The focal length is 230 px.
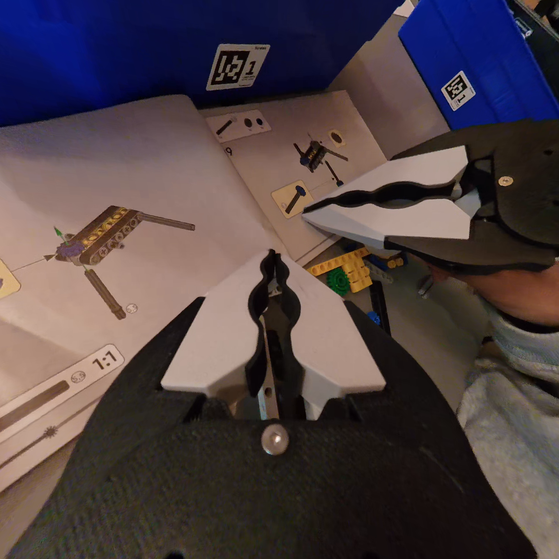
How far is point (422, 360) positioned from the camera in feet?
0.705

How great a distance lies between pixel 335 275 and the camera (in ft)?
0.587

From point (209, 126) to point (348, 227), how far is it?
0.115 metres

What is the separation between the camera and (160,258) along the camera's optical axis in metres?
0.121

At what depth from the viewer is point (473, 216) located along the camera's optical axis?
0.129m

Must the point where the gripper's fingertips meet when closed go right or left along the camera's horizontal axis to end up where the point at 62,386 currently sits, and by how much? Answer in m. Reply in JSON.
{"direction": "left", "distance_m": 0.088}

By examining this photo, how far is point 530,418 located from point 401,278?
0.150 m

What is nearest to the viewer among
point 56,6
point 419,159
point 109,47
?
point 56,6

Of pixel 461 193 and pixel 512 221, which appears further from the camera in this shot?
pixel 461 193

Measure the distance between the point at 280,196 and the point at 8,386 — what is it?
0.554 feet

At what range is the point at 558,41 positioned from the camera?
0.301 m

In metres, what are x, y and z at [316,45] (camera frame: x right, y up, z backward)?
(0.027, 0.169, -0.169)

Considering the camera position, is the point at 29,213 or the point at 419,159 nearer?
the point at 29,213

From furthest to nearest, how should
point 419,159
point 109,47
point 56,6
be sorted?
point 419,159, point 109,47, point 56,6

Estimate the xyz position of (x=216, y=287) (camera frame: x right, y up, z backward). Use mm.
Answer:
(-28, -4, -103)

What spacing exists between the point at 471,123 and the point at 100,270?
515mm

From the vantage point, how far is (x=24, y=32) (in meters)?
0.080

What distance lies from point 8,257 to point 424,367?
28.5cm

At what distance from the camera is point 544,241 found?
0.108 meters

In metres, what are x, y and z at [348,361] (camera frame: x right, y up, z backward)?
(0.021, -0.025, -0.072)

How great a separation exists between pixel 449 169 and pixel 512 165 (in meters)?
0.027

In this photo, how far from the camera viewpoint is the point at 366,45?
31.1 centimetres

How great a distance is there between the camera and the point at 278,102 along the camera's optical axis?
0.199 meters

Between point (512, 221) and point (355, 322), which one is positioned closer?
point (355, 322)

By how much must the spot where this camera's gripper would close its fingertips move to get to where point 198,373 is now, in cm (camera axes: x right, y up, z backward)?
(-2.3, -4.1, 8.5)

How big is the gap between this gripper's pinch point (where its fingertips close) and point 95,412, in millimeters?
115

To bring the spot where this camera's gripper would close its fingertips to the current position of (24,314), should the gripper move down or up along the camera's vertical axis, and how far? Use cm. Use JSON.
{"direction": "down", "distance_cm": 2.8}
